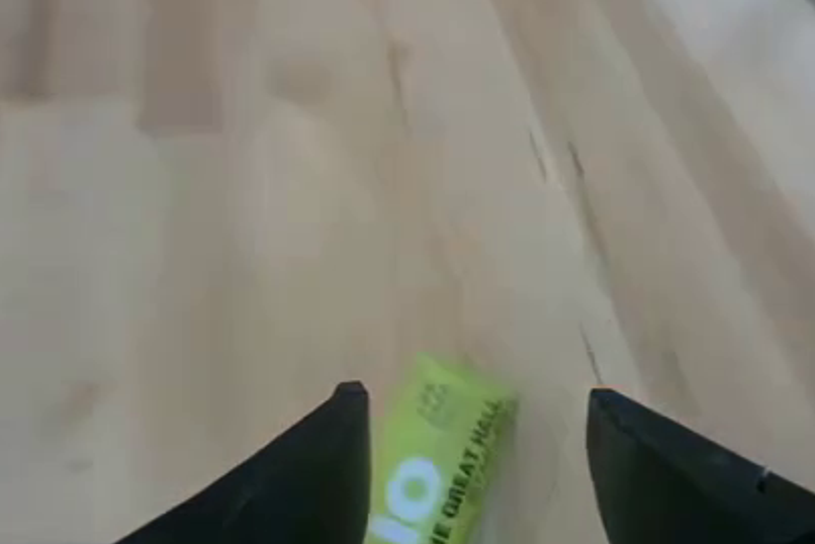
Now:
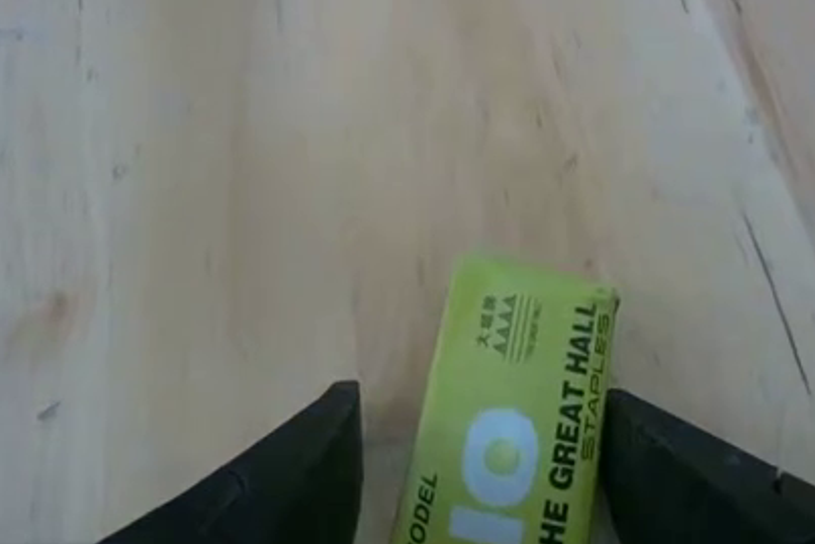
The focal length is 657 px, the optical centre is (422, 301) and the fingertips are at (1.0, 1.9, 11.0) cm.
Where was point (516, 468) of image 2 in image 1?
[423, 498]
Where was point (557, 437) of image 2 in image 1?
[452, 483]
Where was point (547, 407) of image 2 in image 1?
[451, 462]
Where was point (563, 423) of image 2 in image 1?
[459, 474]
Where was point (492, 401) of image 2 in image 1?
[416, 451]
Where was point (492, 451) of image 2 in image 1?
[409, 485]
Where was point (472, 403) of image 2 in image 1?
[403, 450]
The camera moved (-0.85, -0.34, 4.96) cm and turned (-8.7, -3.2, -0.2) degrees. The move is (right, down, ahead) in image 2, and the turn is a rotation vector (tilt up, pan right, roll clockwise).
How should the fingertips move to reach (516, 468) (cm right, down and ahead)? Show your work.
In image 1: (423, 498)
Lens distortion: small
With the camera's turn undone = (423, 498) rotated by (8.7, 3.2, 0.2) degrees = (459, 393)
Shift in y = 393 - 468 = -75 px
Pixels from centre = 393 - 301 = 92 px
Depth = (focal length * move down - pixels from centre * move ahead) / shift = (657 * (-0.34) - 92 * 4.96) / (-75) = (-223.38 - 456.32) / (-75) = -679.7 / (-75) = 9.1 cm
Right of the camera = (x - centre x) * depth / focal length = (516 - 422) * 9.1 / 657 = 1.3 cm
Down from the camera = (y - centre y) * depth / focal length = (468 - 301) * 9.1 / 657 = 2.3 cm
Offset = (right, down, depth) - fingertips = (1.3, 2.3, 9.1) - (1.0, 1.9, 11.0) = (0.3, 0.4, -1.9) cm
Between the fingers? yes
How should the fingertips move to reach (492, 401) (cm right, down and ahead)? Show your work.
In image 1: (416, 451)
Lens distortion: small
With the camera's turn undone = (416, 451) rotated by (8.7, 3.2, 0.2) degrees = (452, 349)
Shift in y = 349 - 401 = -52 px
Pixels from centre = 349 - 301 = 48 px
Depth = (focal length * move down - pixels from centre * move ahead) / shift = (657 * (-0.34) - 48 * 4.96) / (-52) = (-223.38 - 238.08) / (-52) = -461.46 / (-52) = 8.9 cm
Right of the camera = (x - centre x) * depth / focal length = (492 - 422) * 8.9 / 657 = 0.9 cm
Down from the camera = (y - centre y) * depth / focal length = (401 - 301) * 8.9 / 657 = 1.4 cm
Offset = (right, down, depth) - fingertips = (0.9, 1.4, 8.9) - (1.0, 1.9, 11.0) = (-0.1, -0.5, -2.1) cm
Between the fingers? maybe
